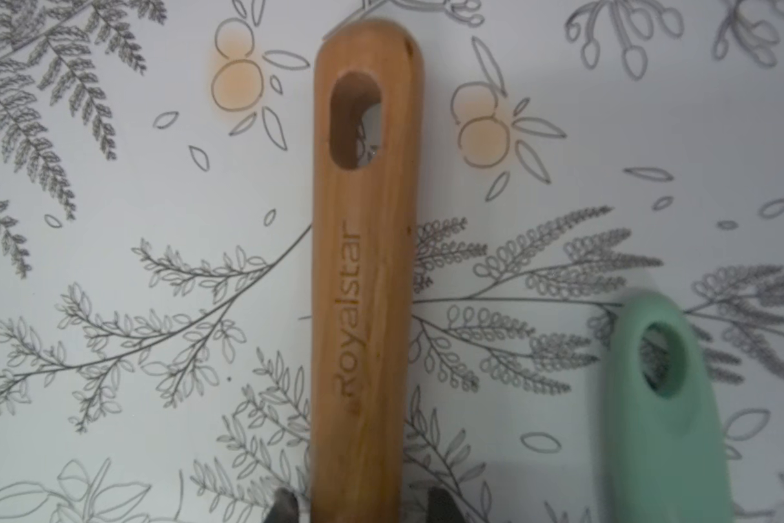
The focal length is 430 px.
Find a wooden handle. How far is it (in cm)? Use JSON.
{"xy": [365, 278], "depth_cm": 8.1}
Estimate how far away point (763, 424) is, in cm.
8.7
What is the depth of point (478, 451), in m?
0.095
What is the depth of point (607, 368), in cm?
9.1
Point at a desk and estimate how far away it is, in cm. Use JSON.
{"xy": [0, 211], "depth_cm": 11.3}
